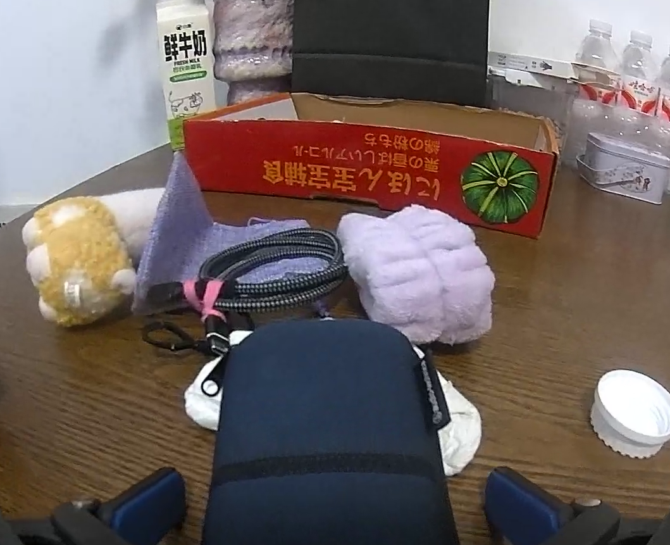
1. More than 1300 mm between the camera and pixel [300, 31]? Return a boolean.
false
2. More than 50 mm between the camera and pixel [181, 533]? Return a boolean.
true
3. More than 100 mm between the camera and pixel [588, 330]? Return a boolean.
true
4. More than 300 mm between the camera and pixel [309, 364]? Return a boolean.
false
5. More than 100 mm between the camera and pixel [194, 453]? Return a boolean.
true
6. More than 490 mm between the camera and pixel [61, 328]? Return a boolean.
false
